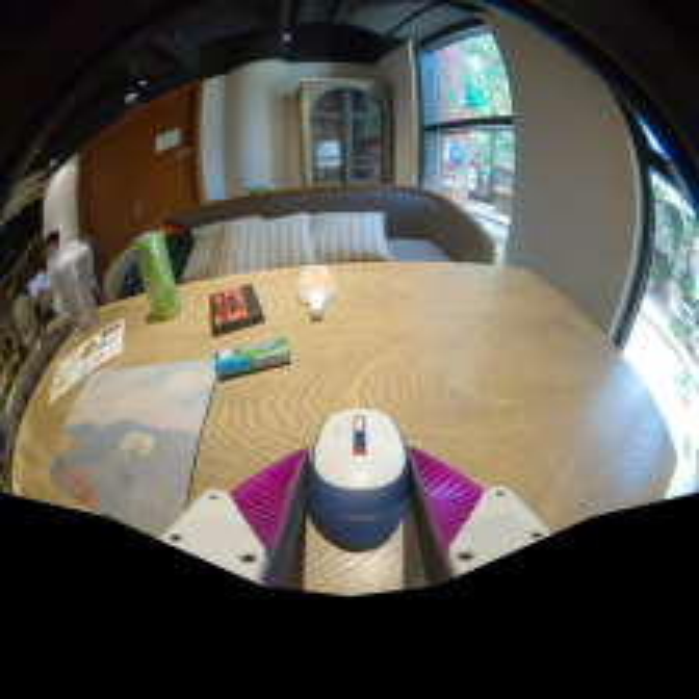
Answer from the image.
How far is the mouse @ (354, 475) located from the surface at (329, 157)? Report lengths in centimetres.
260.3
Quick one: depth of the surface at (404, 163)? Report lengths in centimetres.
199.5
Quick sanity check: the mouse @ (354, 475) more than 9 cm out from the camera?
Yep
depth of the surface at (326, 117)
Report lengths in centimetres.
180.2
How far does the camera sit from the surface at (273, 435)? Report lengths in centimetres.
22.1
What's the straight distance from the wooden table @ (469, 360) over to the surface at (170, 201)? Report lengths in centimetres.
334.5
